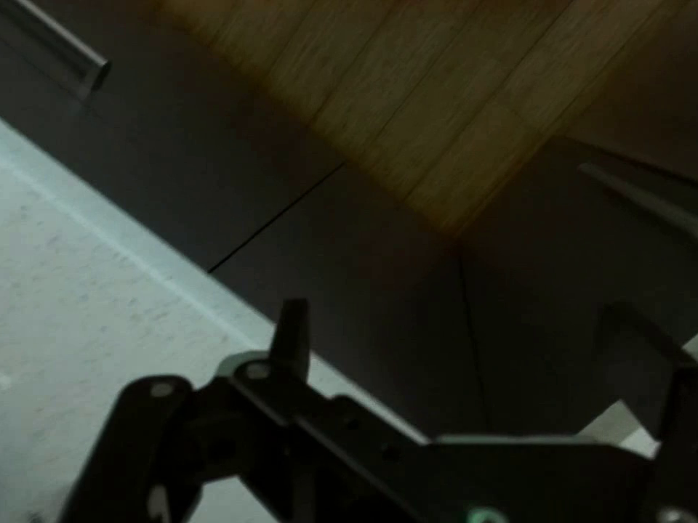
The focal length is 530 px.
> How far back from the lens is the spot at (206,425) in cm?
Roughly 11.0 cm
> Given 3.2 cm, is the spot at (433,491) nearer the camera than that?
No
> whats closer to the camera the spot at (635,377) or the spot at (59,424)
The spot at (635,377)
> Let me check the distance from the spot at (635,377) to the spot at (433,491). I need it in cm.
Roughly 9.0 cm
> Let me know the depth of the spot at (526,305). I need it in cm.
Roughly 59.1 cm
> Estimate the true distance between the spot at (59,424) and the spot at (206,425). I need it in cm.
Roughly 32.6 cm
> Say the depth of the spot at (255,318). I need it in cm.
Roughly 35.8 cm
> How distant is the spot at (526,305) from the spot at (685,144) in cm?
Roughly 22.6 cm
